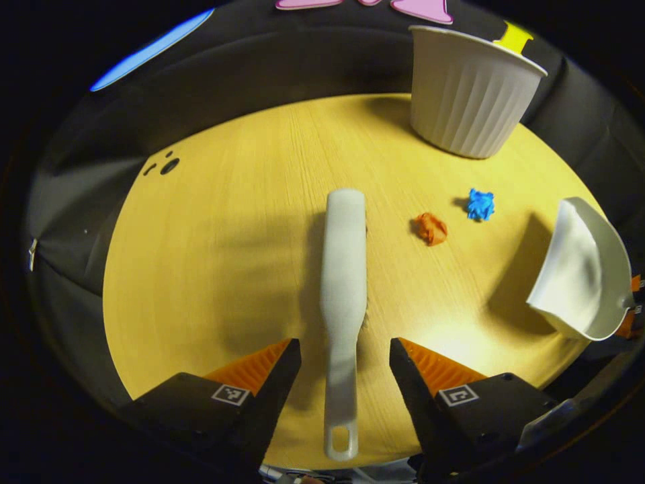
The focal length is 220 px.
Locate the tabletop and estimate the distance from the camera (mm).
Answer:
(227, 255), 242 mm

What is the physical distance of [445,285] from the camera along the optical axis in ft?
0.637

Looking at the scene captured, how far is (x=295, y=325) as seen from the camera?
0.647ft

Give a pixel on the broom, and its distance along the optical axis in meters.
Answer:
(342, 295), 0.143 meters

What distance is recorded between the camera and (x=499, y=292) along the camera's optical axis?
7.01 inches

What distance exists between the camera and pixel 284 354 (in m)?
0.123

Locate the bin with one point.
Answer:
(470,97)

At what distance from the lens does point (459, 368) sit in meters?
0.080

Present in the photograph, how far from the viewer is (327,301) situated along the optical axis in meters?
0.144

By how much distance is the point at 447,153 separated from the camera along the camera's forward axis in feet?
0.923

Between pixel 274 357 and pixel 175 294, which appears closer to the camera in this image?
pixel 274 357

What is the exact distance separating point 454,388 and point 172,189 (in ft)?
1.516

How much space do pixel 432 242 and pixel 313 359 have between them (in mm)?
185

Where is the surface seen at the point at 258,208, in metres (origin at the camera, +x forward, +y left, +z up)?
(0.267, 0.083, 0.050)

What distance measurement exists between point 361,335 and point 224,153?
0.386m

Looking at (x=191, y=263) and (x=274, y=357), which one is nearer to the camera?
(x=274, y=357)

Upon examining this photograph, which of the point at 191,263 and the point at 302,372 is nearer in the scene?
the point at 302,372

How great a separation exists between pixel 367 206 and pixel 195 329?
26.8cm

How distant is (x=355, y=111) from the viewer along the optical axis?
355 mm

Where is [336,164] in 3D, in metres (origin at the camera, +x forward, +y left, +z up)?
(0.286, -0.019, 0.125)
